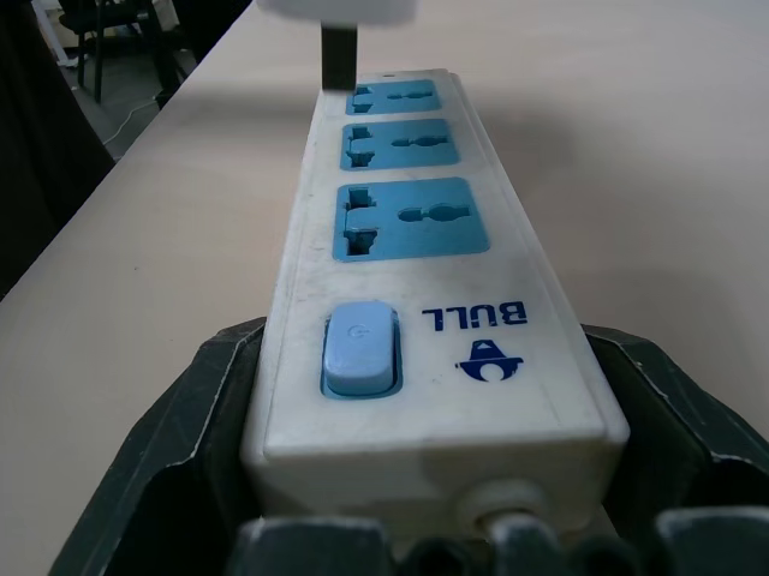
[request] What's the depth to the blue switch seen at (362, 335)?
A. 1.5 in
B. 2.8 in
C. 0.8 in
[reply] B
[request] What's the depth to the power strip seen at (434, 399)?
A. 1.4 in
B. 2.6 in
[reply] B
